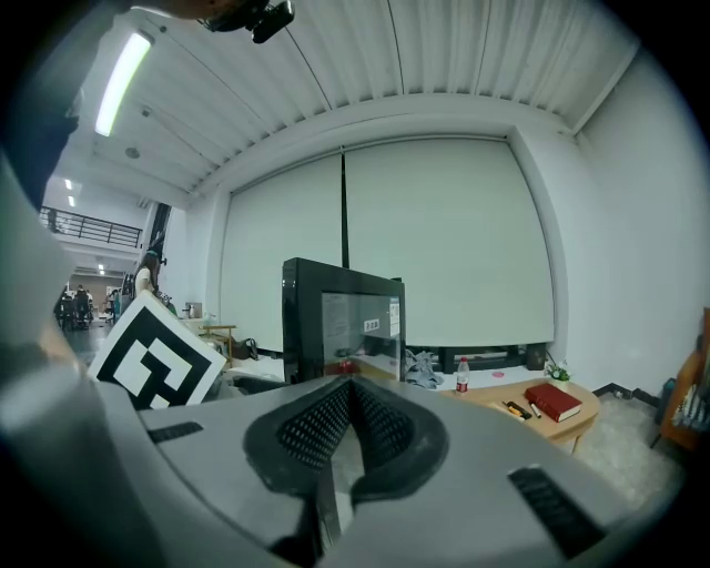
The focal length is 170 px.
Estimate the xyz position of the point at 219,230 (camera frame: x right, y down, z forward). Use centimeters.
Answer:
(-176.7, -77.9, 177.5)

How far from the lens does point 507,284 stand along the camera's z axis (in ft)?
3.31

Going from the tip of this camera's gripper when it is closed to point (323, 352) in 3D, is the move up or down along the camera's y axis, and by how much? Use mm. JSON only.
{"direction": "down", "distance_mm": 37}

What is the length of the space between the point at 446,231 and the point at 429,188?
41.2cm

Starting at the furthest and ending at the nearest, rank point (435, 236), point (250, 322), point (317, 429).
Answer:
1. point (250, 322)
2. point (435, 236)
3. point (317, 429)

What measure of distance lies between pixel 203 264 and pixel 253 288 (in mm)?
863

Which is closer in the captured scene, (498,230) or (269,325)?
(498,230)

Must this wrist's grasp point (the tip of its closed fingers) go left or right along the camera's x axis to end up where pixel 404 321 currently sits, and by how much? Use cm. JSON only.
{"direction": "right", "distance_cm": 15.8}

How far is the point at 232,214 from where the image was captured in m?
1.83

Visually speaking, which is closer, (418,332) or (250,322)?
(418,332)

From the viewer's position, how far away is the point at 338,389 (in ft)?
0.30

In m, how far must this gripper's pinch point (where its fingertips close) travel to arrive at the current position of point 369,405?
0.03

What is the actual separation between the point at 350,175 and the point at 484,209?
4.013 ft

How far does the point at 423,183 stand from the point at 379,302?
1370 mm

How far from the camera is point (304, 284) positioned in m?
0.21

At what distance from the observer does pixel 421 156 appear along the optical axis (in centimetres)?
124.1

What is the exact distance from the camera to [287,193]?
1.59 m

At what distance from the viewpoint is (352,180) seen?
4.646 feet

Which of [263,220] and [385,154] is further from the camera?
[263,220]

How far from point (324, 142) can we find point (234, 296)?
6.461 feet

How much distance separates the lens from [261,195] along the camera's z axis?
170.1cm

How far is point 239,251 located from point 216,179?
1158 mm

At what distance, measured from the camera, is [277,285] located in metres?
1.57

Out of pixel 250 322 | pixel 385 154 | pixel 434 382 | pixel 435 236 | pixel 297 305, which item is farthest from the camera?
pixel 250 322

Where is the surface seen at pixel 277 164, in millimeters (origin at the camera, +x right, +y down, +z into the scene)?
(-887, -1452, 1583)

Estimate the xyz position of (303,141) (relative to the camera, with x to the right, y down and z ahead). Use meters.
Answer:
(-0.524, -1.526, 1.353)

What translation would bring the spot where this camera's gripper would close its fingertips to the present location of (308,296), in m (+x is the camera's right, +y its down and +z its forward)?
(-0.051, -0.044, 0.104)
